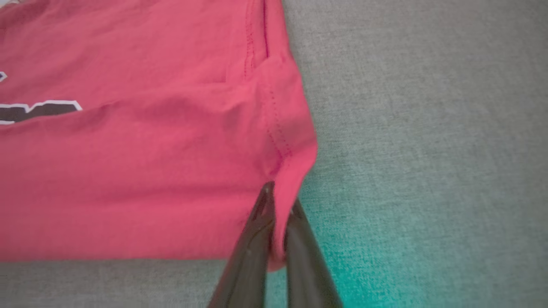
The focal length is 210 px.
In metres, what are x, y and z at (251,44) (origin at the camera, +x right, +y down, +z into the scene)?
(-0.014, -0.076, 0.127)

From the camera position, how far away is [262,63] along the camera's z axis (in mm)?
113

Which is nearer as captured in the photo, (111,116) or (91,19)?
(111,116)

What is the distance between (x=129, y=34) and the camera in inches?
5.67

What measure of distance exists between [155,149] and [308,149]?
0.081 metres

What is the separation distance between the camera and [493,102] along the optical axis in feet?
0.377

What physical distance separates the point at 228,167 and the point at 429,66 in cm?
13.3

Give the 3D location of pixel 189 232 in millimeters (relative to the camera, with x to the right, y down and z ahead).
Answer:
(-41, 30, 101)

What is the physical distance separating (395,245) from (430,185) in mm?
35

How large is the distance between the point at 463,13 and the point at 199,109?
19.0 cm

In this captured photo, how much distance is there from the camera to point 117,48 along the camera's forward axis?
0.459ft

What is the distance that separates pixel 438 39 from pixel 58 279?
0.259 meters

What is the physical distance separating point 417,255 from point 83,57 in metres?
0.233

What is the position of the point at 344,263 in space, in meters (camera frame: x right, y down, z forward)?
(0.032, 0.043, 0.097)

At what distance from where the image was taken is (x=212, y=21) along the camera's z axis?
0.141 meters

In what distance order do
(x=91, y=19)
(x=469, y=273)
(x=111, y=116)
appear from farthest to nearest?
(x=91, y=19)
(x=111, y=116)
(x=469, y=273)

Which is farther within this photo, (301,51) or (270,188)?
(301,51)

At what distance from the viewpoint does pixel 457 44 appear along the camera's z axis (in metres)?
0.129

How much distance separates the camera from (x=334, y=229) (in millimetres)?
101

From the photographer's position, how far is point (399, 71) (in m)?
0.123

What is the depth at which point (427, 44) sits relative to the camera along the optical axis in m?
0.129

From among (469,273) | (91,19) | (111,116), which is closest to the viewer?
(469,273)
